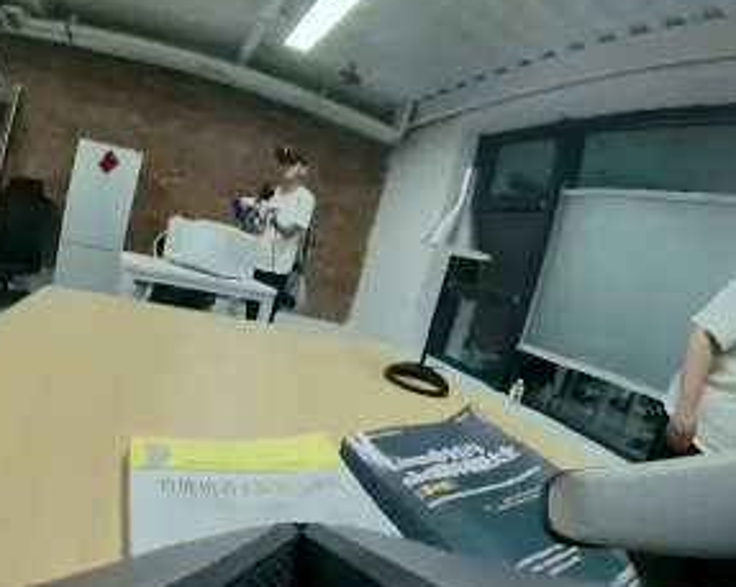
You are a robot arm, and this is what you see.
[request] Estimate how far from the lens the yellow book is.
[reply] The depth of the yellow book is 0.27 m.
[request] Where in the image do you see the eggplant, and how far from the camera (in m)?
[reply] This photo doesn't show any eggplant.
